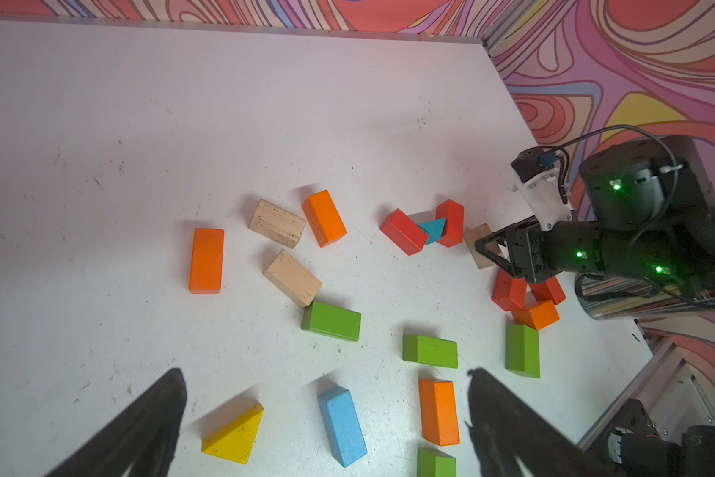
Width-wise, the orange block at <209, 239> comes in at 1.2 inches.
